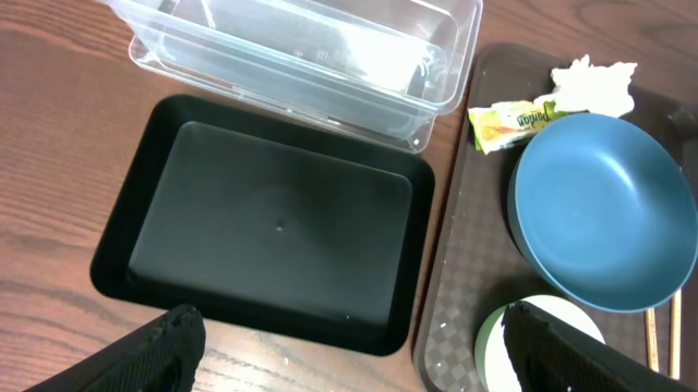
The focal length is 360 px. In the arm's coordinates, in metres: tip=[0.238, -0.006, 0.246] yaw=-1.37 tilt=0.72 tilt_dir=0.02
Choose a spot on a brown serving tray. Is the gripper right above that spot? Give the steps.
Brown serving tray: at (483, 276)
Where the gripper would land: (309, 295)
Offset right in the image ≈ 0.178 m
Offset up in the image ≈ 0.020 m
Image right, in the arm's axes = (cos(yaw), sin(yaw)) = (cos(-1.37), sin(-1.37)) = (0.199, -0.980)
Image up, in the arm's axes = (-sin(yaw), cos(yaw)) = (0.980, 0.199)
Move = offset right × image right + offset up × image up = 0.178 × (0.199, -0.980) + 0.020 × (0.980, 0.199) = (0.055, -0.170) m
Target = tip + move = (0.238, -0.006) + (0.055, -0.170) = (0.293, -0.176) m
Length of the move = √(0.055² + (-0.170)²) = 0.179 m
Lined up (within 0.02 m)? 0.179 ≥ 0.02, so no
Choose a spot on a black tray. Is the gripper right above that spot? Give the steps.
Black tray: at (265, 230)
Where the gripper would land: (309, 295)
Offset right in the image ≈ -0.044 m
Offset up in the image ≈ 0.061 m
Image right, in the arm's axes = (cos(yaw), sin(yaw)) = (cos(-1.37), sin(-1.37)) = (0.199, -0.980)
Image up, in the arm's axes = (-sin(yaw), cos(yaw)) = (0.980, 0.199)
Move = offset right × image right + offset up × image up = -0.044 × (0.199, -0.980) + 0.061 × (0.980, 0.199) = (0.051, 0.055) m
Target = tip + move = (0.238, -0.006) + (0.051, 0.055) = (0.289, 0.049) m
Length of the move = √(0.051² + 0.055²) = 0.075 m
Lined up (within 0.02 m)? 0.075 ≥ 0.02, so no
